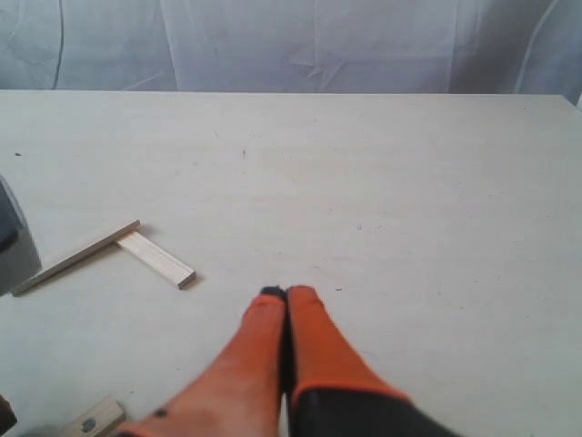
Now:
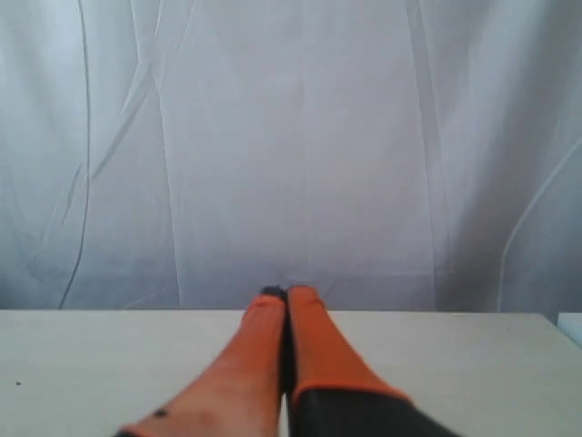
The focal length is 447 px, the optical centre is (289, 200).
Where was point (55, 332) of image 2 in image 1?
[51, 111]
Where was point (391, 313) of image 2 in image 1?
[403, 96]
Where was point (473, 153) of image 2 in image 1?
out of view
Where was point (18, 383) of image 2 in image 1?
[18, 154]
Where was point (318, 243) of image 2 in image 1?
[328, 20]
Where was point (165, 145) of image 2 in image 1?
out of view
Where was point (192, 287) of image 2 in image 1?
[190, 71]
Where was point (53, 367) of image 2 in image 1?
[53, 142]
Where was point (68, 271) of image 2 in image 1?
[54, 52]
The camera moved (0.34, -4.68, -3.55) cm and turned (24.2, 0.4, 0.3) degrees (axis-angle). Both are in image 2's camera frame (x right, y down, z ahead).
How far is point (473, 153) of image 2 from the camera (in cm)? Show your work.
Match in image 1: out of view, so can't triangulate
Depth by eye ≈ 78.3 cm
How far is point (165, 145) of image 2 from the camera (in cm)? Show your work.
Match in image 1: out of view, so can't triangulate
Depth by eye ≈ 81.0 cm
